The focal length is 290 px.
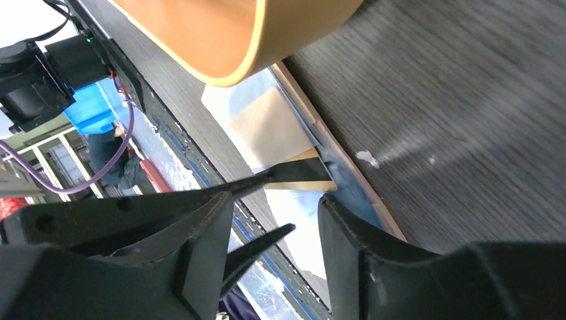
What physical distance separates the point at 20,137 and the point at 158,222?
4689 millimetres

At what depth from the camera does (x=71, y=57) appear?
0.372 metres

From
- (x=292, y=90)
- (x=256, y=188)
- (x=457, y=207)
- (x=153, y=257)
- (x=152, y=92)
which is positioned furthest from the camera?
(x=152, y=92)

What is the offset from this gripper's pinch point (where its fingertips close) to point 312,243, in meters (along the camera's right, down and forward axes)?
(0.027, 0.039, 0.056)

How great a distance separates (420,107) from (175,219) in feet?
0.415

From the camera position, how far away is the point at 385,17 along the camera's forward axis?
0.078m

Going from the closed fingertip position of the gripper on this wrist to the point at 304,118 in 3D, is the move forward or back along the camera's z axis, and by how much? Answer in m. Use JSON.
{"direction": "back", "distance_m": 0.024}

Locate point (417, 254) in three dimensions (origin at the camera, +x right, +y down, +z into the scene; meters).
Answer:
(0.034, 0.022, 0.071)

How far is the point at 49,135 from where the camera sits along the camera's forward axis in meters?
3.705

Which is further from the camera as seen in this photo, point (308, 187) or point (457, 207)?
point (308, 187)

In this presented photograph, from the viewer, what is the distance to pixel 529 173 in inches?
2.78

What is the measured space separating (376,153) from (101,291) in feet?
0.308

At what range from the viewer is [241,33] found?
9.3cm

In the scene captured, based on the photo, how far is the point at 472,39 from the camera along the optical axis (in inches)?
2.55

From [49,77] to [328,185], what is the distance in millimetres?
411

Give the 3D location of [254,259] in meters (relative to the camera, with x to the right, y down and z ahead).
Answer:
(-0.014, 0.055, 0.167)

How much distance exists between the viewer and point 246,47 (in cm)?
8.6

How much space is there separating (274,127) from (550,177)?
4.20 inches

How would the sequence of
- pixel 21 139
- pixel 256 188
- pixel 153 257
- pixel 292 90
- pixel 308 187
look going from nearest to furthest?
pixel 153 257 → pixel 292 90 → pixel 308 187 → pixel 256 188 → pixel 21 139

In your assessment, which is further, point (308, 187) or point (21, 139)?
point (21, 139)

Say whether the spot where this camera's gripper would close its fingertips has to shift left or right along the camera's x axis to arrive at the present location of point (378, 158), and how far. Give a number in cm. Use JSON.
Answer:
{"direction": "right", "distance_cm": 4.0}

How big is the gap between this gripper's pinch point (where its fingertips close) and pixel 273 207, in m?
0.071

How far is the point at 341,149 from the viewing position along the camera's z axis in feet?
0.397

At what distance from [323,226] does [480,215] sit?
58 mm

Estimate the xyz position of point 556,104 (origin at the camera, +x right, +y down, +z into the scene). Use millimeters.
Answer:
(58, -12, 60)

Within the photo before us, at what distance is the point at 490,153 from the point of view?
7.5 cm

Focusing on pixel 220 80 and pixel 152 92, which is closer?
pixel 220 80
